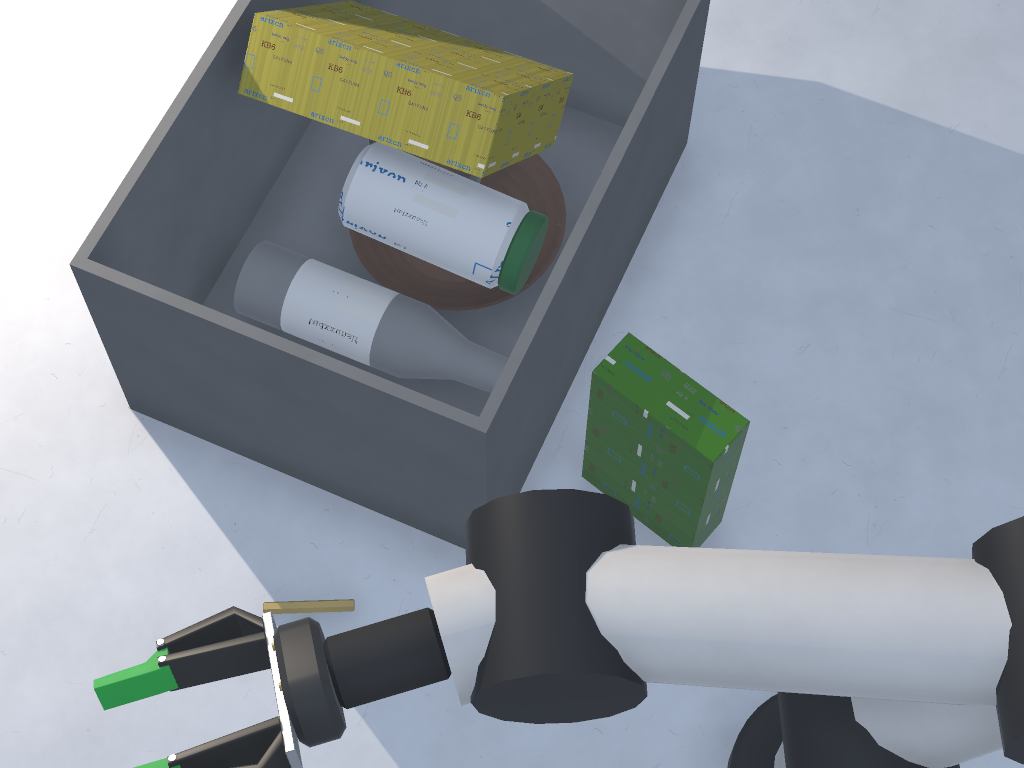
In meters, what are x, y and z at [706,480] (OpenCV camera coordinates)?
(0.129, 0.064, 1.213)

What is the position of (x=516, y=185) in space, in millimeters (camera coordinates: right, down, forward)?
(4, -160, 1470)

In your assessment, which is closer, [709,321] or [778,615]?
[778,615]

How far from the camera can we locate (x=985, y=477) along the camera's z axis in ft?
4.501

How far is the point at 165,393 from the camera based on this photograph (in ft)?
4.365

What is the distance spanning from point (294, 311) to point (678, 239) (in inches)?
12.48

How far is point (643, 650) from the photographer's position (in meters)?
1.042

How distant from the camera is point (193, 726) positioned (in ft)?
4.211

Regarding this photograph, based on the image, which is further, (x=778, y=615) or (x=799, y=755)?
(x=799, y=755)

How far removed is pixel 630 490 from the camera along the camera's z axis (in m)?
1.321

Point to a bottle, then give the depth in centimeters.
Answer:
(359,319), 136.0 centimeters

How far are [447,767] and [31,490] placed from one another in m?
0.378

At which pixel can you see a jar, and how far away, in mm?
(442, 217), 1333 mm

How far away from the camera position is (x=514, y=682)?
3.422 ft

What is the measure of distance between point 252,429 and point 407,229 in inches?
7.29

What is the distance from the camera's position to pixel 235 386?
125.8cm

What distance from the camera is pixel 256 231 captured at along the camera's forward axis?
1461 mm

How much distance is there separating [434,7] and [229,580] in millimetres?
492

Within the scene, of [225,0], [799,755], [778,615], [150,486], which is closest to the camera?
[778,615]
